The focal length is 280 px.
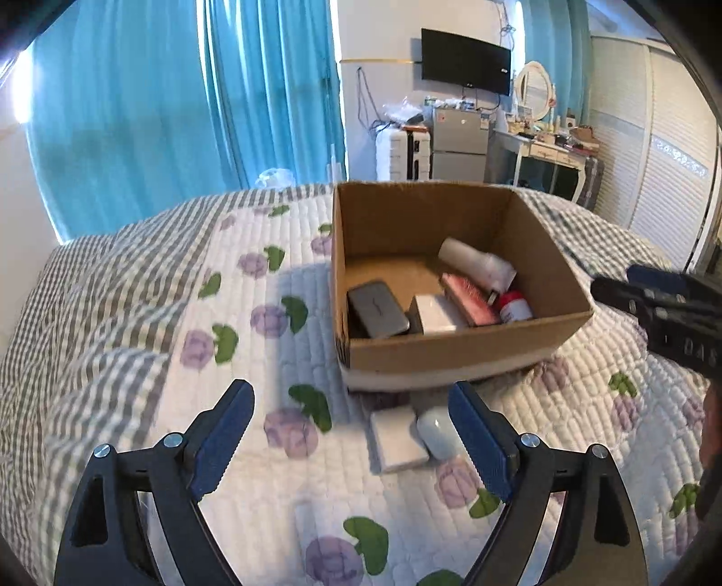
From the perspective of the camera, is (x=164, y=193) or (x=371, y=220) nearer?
(x=371, y=220)

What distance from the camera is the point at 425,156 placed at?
1.448m

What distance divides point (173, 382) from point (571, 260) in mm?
541

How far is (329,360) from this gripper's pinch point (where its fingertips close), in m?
0.128

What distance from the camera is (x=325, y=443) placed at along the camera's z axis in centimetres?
20.1

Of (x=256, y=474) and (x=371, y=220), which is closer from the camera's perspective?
(x=256, y=474)

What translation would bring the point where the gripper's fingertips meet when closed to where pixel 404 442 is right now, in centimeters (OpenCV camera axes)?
(4.3, 7.2, 7.0)

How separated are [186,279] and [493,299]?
13.90 inches

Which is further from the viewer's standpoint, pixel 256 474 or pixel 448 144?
pixel 448 144

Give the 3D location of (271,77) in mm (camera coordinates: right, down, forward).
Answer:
(-547, -1610, 1379)

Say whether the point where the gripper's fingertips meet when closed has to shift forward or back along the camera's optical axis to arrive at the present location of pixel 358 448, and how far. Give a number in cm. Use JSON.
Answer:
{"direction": "forward", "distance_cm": 7.6}

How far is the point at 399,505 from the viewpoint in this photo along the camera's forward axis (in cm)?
17.2

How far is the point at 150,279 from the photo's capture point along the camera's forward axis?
0.277m

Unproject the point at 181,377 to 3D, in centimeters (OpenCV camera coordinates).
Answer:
(-13.7, 5.6, 19.0)

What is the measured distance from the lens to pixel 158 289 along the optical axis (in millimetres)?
270

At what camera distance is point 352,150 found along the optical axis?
1780mm

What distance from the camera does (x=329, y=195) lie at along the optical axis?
438 mm

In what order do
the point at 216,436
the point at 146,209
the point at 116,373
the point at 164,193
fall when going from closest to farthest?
the point at 216,436
the point at 116,373
the point at 146,209
the point at 164,193

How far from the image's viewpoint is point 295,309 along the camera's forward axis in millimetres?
289

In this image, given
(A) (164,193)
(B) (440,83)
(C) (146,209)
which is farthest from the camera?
(B) (440,83)

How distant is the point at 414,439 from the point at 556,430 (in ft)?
0.493

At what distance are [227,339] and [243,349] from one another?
0.020 meters

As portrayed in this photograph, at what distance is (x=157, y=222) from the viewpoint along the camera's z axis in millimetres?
410

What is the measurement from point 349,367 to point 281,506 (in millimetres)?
113

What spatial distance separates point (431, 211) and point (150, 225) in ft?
1.588

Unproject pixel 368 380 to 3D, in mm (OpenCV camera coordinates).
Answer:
(14, 53, 199)

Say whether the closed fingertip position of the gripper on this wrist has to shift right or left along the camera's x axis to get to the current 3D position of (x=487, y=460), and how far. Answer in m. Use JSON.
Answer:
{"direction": "right", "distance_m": 0.042}
